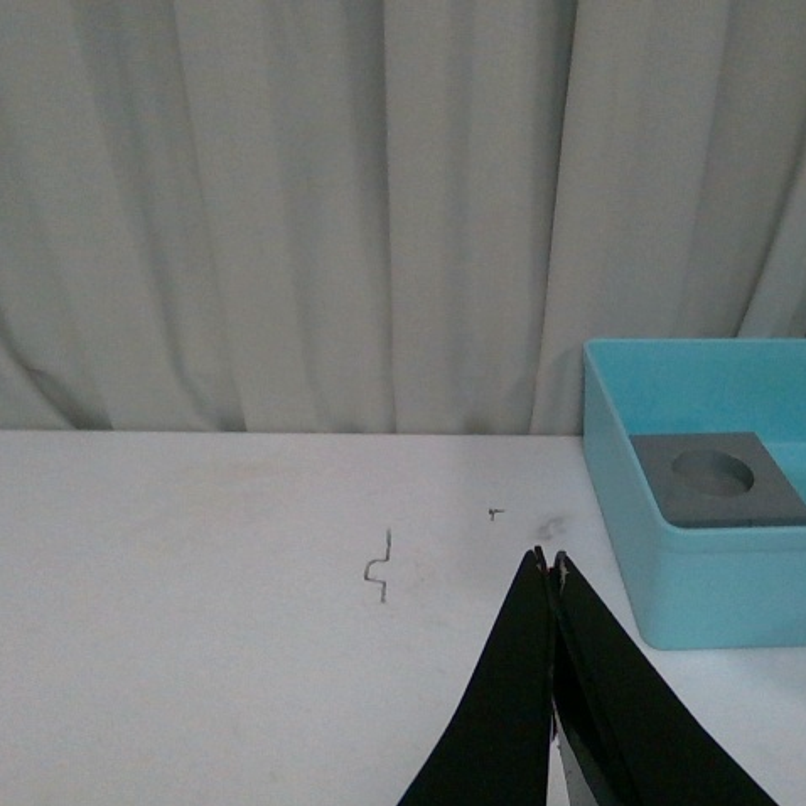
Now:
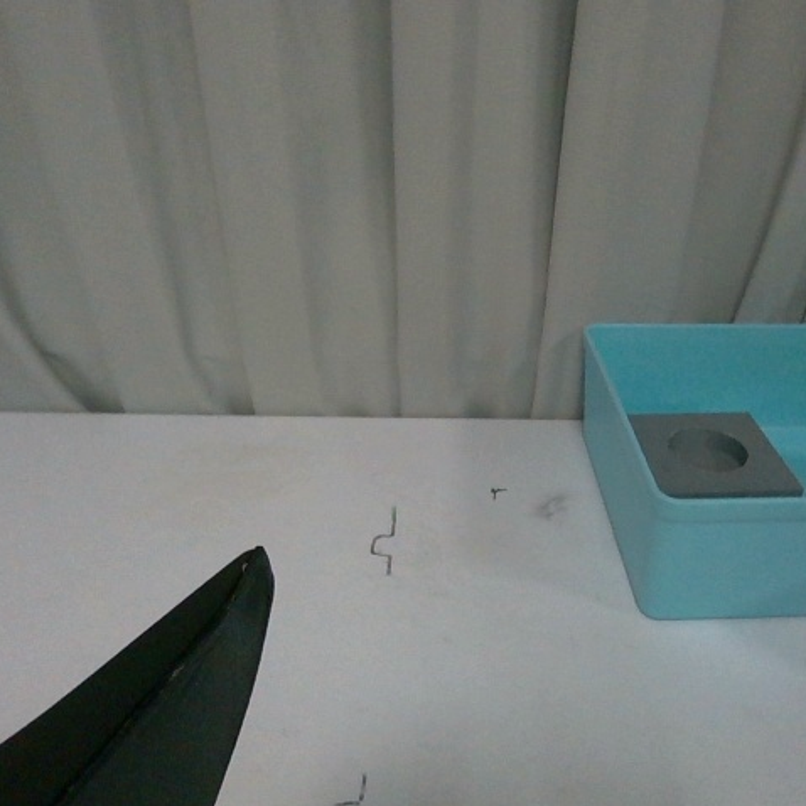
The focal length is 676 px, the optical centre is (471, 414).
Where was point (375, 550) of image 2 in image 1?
[369, 576]
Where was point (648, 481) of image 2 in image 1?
[652, 508]
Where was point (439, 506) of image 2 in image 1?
[435, 528]
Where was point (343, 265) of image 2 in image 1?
[335, 280]
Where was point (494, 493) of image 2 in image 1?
[492, 514]
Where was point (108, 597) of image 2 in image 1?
[91, 627]
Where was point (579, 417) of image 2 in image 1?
[579, 434]
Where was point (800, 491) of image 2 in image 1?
out of view
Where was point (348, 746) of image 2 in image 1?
[339, 789]
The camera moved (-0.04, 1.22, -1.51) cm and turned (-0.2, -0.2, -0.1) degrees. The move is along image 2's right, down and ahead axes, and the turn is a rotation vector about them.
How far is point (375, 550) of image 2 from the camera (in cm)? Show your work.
Match in image 1: (369, 576)
Lens distortion: small
Corrected for the turn = (369, 576) rotated by (0.2, 0.2, 0.1) degrees = (371, 573)
Disparity in y = 573 - 550 = 23 px
Pixels from centre = 573 - 414 = 159 px
Depth = (focal length × move down - pixels from centre × move ahead) / disparity = (676 × 1.22 - 159 × (-1.51)) / 23 = (824.72 - (-240.09)) / 23 = 1064.81 / 23 = 46.3 cm
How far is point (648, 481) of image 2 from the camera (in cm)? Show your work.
Match in image 1: (652, 508)
Lens distortion: small
Corrected for the turn = (652, 508) rotated by (0.2, 0.2, 0.1) degrees = (654, 506)
Disparity in y = 506 - 481 = 25 px
Pixels from centre = 506 - 414 = 92 px
Depth = (focal length × move down - pixels from centre × move ahead) / disparity = (676 × 1.22 - 92 × (-1.51)) / 25 = (824.72 - (-138.92)) / 25 = 963.64 / 25 = 38.5 cm
